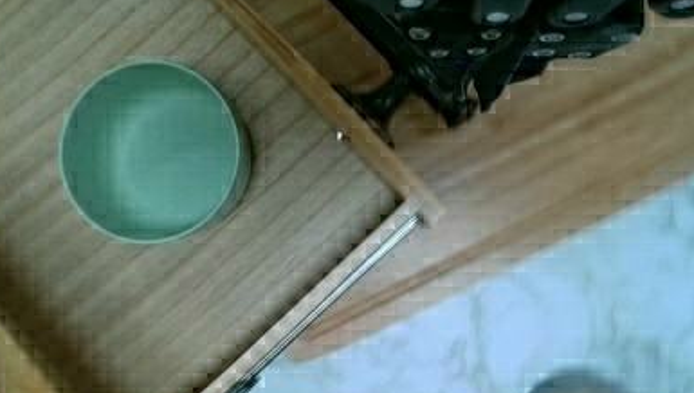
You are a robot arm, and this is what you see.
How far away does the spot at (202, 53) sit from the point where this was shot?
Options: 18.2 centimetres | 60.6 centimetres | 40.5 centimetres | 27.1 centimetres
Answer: 40.5 centimetres
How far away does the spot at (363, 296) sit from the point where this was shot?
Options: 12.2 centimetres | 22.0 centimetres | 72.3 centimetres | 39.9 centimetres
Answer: 39.9 centimetres
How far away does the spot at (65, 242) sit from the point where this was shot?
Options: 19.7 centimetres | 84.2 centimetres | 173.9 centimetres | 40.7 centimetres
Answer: 40.7 centimetres
